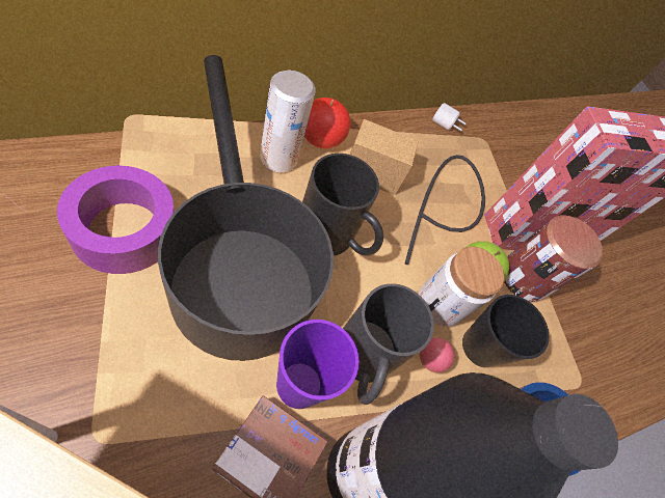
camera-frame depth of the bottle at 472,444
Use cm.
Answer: 22.4 centimeters
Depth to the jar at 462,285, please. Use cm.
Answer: 47.5 centimeters
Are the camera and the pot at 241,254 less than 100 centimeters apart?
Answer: Yep
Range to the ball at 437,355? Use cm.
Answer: 49.2 centimeters
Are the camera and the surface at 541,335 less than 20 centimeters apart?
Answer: Nope
